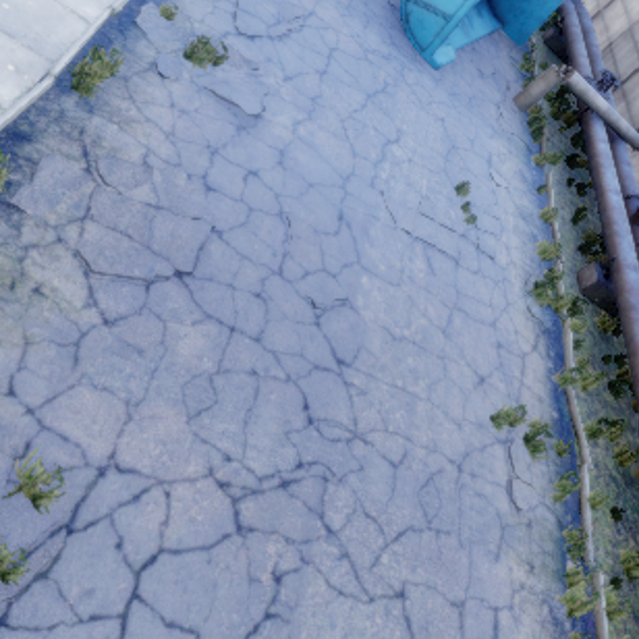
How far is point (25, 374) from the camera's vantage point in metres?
6.47

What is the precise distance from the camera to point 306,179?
9727 mm

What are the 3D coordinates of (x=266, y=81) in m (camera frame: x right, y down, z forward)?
(-0.80, -3.72, 10.23)

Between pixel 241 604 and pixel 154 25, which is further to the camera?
pixel 154 25

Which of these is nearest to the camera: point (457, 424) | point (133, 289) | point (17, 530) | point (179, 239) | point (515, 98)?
point (17, 530)

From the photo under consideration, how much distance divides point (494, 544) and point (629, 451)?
12.4ft

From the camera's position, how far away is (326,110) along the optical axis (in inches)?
426

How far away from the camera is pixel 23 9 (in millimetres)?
8183

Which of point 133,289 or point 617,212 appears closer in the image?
point 133,289

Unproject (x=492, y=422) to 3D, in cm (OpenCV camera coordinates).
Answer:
(254, 145, 966)

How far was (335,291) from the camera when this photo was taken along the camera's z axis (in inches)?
352

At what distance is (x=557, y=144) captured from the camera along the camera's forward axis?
16.3 metres

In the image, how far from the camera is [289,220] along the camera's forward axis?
9040mm

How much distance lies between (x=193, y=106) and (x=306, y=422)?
4435 mm

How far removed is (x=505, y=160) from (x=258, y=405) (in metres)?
8.93

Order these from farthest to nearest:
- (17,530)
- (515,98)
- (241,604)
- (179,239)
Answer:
(515,98) → (179,239) → (241,604) → (17,530)

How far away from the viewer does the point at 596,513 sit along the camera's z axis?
1012 cm

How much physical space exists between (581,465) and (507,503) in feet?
6.48

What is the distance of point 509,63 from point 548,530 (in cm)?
1279

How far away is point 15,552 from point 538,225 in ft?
35.7

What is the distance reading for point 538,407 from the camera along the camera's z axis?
10.5m

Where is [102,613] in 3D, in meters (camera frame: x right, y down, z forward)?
(-1.55, 2.16, 6.04)

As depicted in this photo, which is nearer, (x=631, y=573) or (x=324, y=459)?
(x=324, y=459)
